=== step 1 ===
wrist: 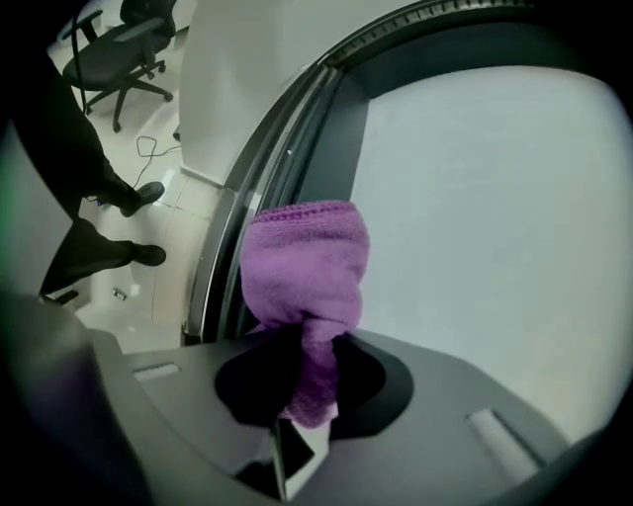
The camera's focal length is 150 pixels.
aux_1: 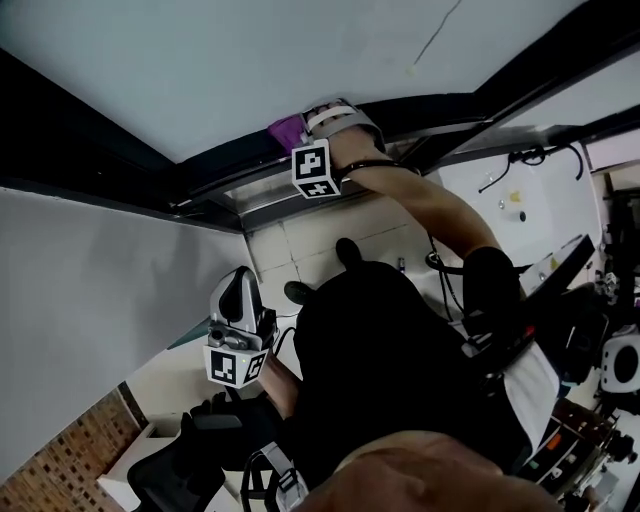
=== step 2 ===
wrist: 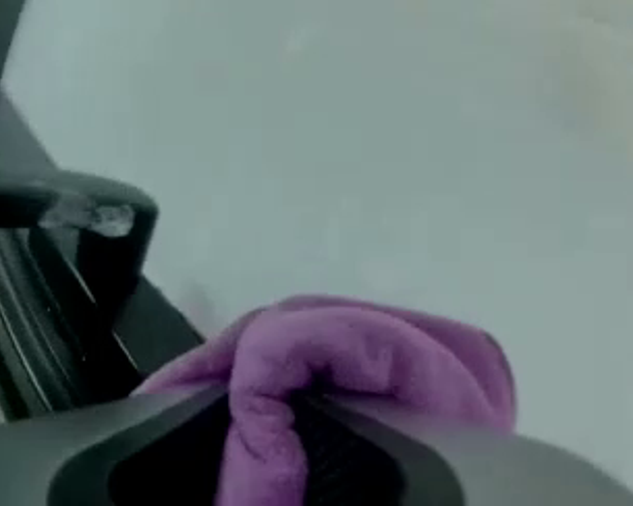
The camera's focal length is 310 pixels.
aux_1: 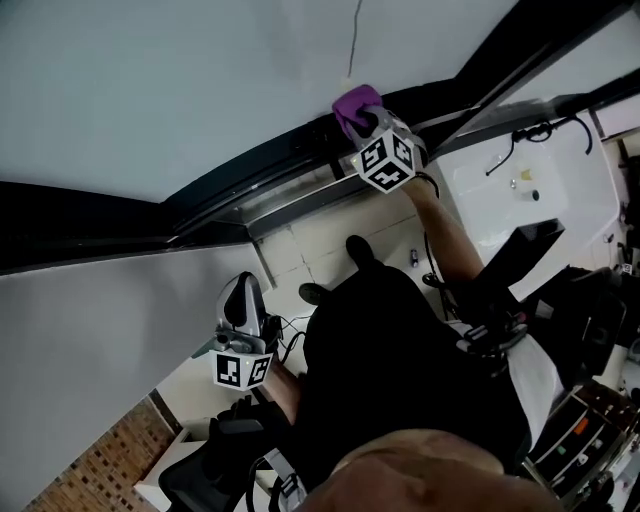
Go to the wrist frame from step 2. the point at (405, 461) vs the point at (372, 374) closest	The point at (405, 461)
